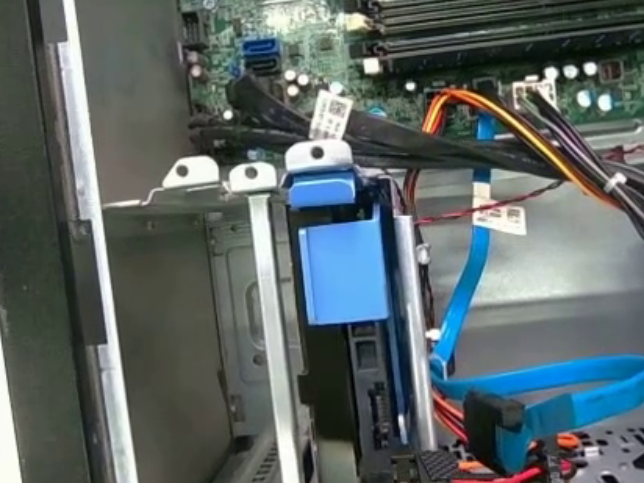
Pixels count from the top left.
[request] Which is closer: the surface at (25, 39), the surface at (588, 450)?
A) the surface at (25, 39)
B) the surface at (588, 450)
[reply] A
[request] Which is closer: the surface at (608, 250), the surface at (188, 457)?
A) the surface at (188, 457)
B) the surface at (608, 250)
[reply] A
[request] Which is closer: the surface at (538, 80), the surface at (272, 196)?
A) the surface at (272, 196)
B) the surface at (538, 80)
[reply] A
